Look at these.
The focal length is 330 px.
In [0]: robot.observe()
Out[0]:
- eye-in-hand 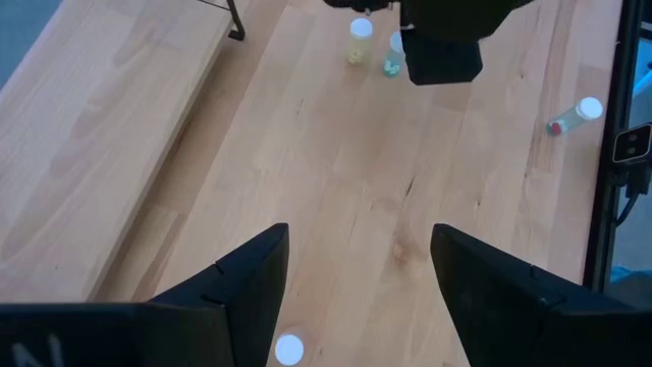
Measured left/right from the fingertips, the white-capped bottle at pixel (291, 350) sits 4.6cm left.
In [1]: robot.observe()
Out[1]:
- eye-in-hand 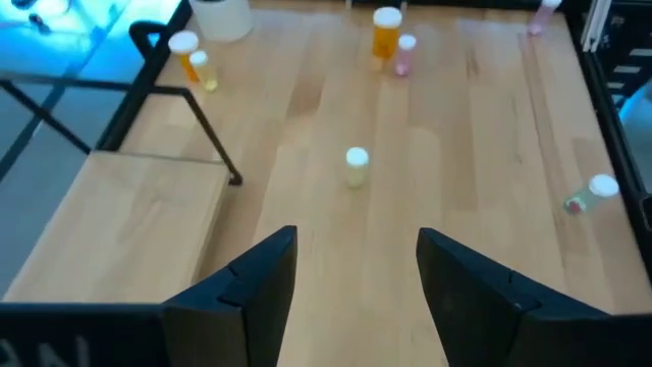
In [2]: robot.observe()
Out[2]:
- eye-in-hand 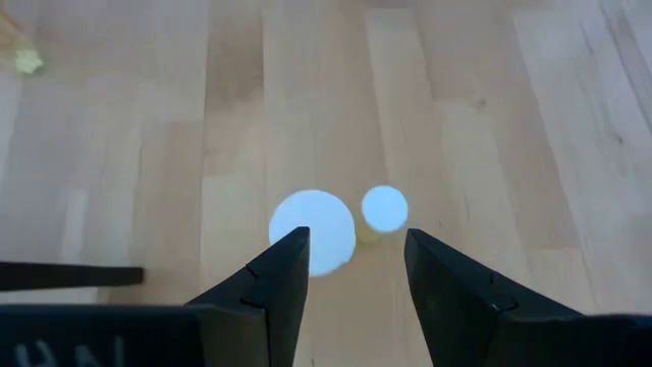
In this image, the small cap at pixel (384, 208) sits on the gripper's right.
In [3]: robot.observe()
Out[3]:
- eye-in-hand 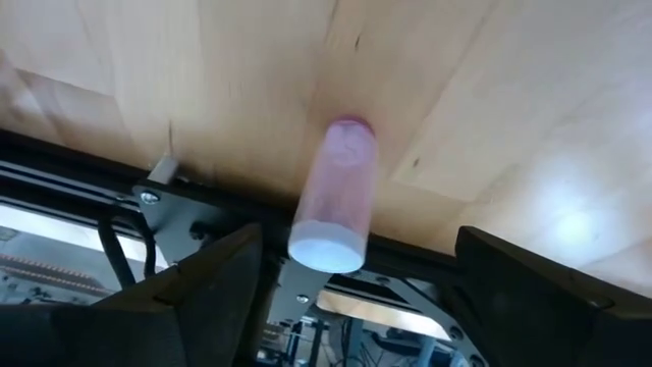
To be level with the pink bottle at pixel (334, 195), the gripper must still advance 1.5cm.
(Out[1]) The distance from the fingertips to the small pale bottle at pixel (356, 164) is 29.1cm.
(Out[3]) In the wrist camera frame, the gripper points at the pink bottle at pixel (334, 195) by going up.
